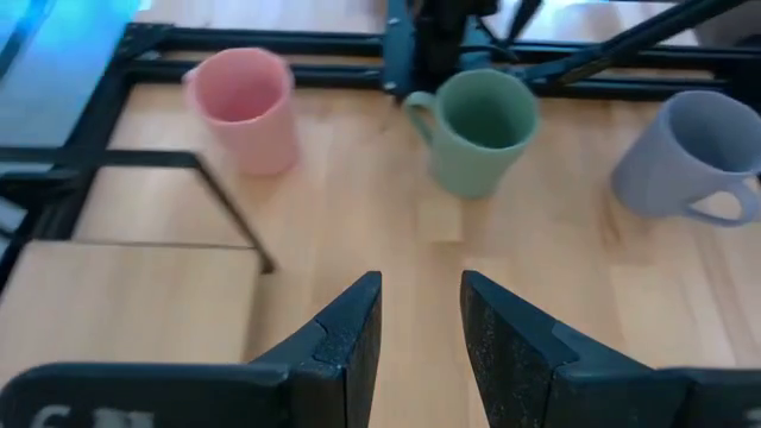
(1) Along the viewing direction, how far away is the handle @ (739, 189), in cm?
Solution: 31.7cm
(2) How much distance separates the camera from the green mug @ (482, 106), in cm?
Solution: 36.9cm
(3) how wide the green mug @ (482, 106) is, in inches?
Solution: 3.9in
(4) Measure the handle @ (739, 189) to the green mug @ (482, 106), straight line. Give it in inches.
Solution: 8.8in
